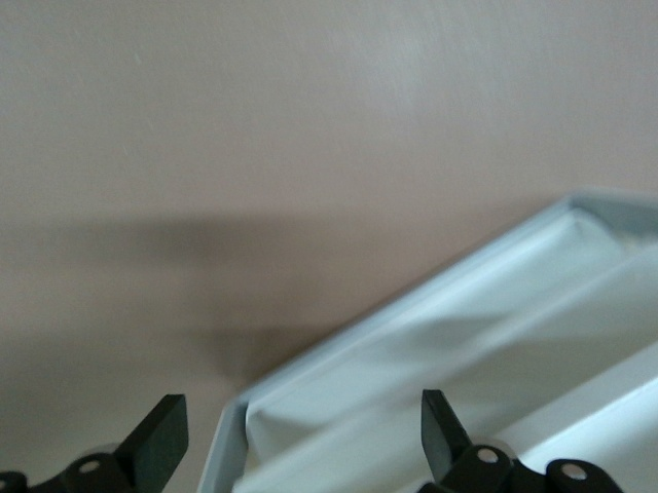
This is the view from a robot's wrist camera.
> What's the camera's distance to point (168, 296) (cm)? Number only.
26.7
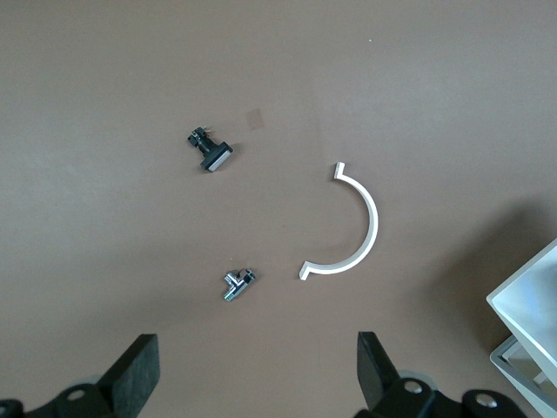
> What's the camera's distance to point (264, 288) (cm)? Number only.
55.4
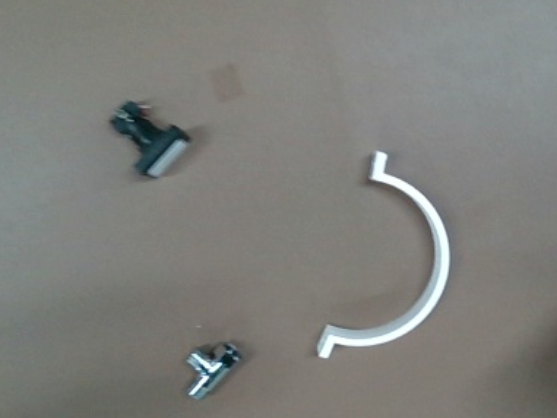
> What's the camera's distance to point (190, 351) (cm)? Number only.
53.1
